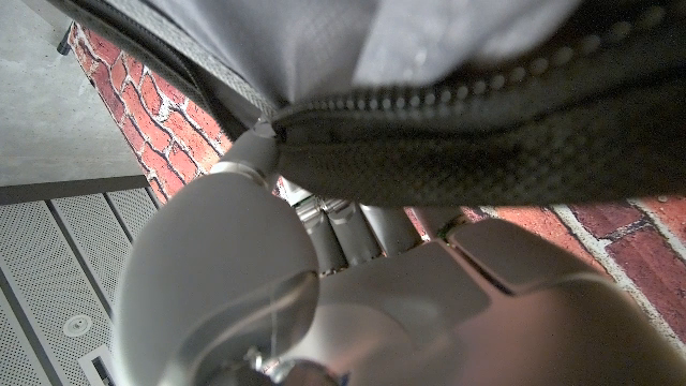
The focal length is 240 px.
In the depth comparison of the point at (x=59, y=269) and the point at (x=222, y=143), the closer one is the point at (x=222, y=143).
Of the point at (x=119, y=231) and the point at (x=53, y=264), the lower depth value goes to the point at (x=53, y=264).
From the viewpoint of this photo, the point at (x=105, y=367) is 90.5 cm away.
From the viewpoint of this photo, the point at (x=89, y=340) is 90.4 cm away.
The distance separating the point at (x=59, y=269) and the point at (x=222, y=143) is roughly 100.2 cm.
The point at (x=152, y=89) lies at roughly 55.0 cm from the camera.
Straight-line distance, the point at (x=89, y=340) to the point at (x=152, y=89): 95.5 cm.
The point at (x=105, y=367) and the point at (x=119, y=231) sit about 54.2 cm from each other.
